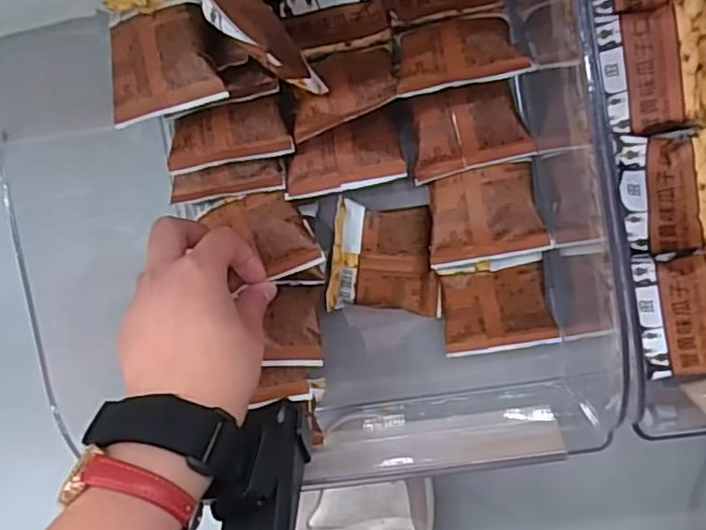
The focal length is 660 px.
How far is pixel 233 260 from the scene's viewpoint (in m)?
0.356

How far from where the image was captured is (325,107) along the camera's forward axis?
1.180 feet

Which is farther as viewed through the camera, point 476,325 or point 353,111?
point 476,325

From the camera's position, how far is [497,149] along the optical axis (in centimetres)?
37.6

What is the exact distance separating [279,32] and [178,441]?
206 mm

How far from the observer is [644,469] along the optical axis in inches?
15.76

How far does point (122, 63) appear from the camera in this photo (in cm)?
36.6

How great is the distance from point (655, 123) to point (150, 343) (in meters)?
0.272

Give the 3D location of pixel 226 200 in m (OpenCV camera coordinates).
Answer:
(-0.075, -0.038, 0.394)

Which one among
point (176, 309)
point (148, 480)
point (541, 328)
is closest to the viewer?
point (148, 480)

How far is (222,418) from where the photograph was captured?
0.946 feet

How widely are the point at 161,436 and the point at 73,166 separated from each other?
0.714 ft

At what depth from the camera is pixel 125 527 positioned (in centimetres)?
25.1

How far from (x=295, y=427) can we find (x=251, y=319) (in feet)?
0.200

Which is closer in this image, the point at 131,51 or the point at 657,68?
the point at 657,68

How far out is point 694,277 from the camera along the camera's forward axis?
0.328 meters

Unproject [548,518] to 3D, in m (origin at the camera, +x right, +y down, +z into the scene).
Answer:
(0.126, 0.162, 0.415)

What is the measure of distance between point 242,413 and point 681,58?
10.82 inches

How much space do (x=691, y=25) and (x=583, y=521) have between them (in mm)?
297

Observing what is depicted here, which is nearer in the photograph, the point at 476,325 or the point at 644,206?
the point at 644,206

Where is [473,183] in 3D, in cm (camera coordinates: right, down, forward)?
(7.0, -4.7, 37.5)

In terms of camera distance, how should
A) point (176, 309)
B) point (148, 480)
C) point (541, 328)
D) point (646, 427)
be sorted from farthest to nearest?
point (541, 328), point (646, 427), point (176, 309), point (148, 480)

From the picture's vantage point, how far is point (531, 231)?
1.205 ft
